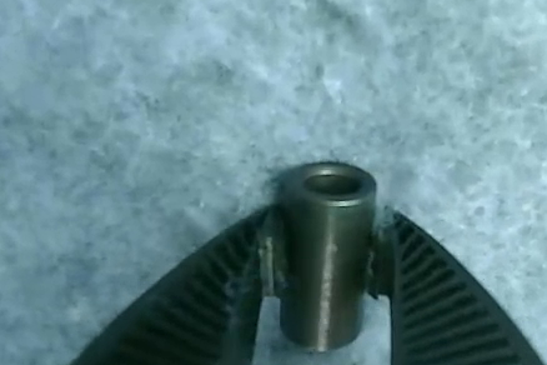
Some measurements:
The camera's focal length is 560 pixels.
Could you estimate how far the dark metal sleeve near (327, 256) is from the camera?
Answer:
108 millimeters
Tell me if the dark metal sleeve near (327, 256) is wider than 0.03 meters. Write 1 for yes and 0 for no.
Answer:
0
